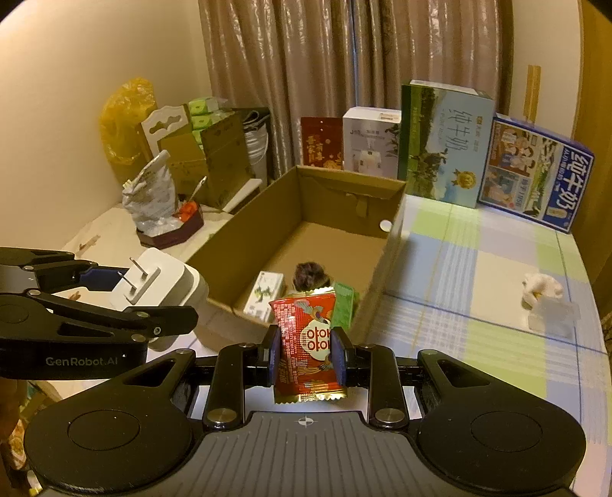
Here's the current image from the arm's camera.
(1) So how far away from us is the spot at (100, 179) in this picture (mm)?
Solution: 1259 mm
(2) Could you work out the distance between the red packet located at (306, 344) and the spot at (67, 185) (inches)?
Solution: 65 in
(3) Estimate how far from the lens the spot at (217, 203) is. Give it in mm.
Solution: 1255 mm
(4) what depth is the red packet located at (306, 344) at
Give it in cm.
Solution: 13 cm
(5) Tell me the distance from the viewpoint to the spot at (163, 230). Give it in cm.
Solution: 102 cm
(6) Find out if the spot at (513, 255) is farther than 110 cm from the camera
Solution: no
